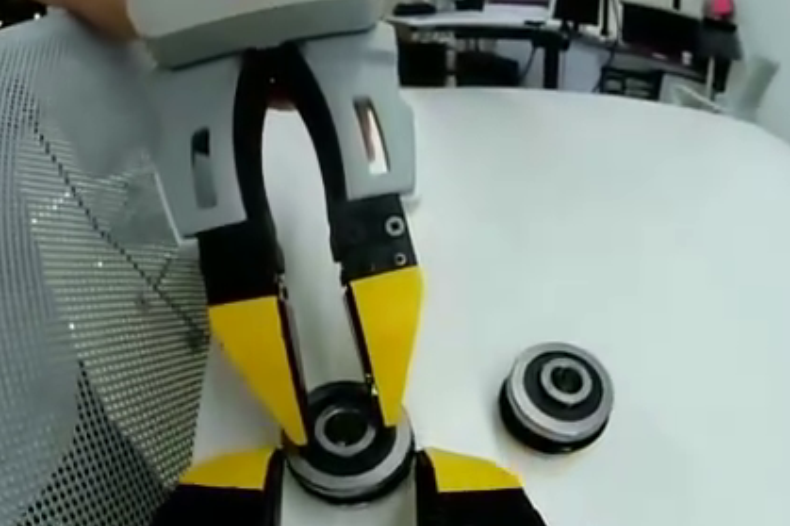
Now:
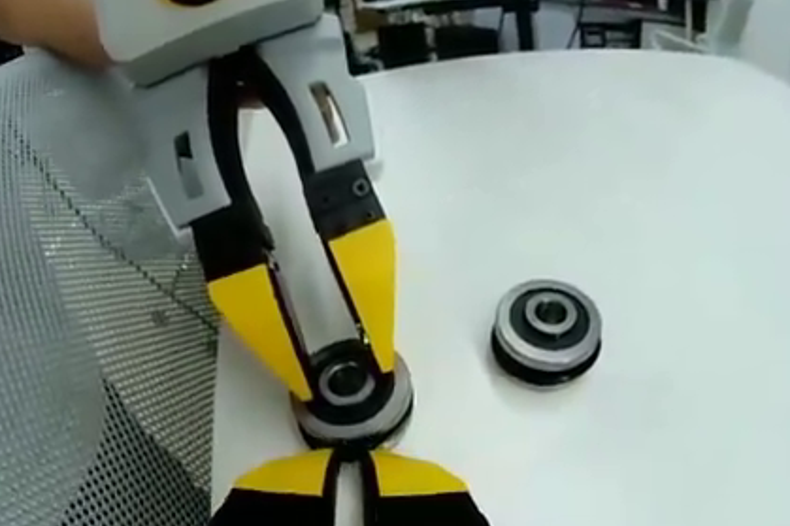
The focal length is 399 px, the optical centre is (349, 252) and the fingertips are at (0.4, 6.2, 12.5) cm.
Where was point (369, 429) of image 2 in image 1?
[364, 483]
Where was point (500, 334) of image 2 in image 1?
[511, 393]
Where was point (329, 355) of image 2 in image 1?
[328, 395]
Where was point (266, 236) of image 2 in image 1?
[278, 257]
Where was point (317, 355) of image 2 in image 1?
[316, 393]
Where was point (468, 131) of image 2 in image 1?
[494, 167]
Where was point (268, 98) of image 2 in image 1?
[304, 106]
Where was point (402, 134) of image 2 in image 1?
[429, 160]
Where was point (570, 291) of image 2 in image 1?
[587, 359]
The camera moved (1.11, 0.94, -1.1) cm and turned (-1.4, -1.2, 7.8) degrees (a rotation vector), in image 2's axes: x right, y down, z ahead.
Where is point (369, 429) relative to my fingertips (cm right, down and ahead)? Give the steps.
Match in image 1: (364, 483)
Lens distortion: too large to triangulate
Depth ≈ 11.5 cm
Right of the camera ≈ 0.6 cm
Down from the camera ≈ 5.5 cm
From the fingertips = (right, down, depth) - fingertips = (0.6, 5.5, 11.5) - (0.4, 6.2, 12.5) = (0.2, -0.7, -1.0) cm
Between the fingers? yes
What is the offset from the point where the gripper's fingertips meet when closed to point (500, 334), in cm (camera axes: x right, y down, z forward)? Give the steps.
Match in image 1: (511, 393)
Lens distortion: too large to triangulate
Depth ≈ 13.4 cm
Right of the camera ≈ 5.4 cm
Down from the camera ≈ 2.9 cm
From the fingertips = (right, down, depth) - fingertips = (5.4, 2.9, 13.4) - (0.4, 6.2, 12.5) = (5.0, -3.3, 0.9) cm
Between the fingers? no
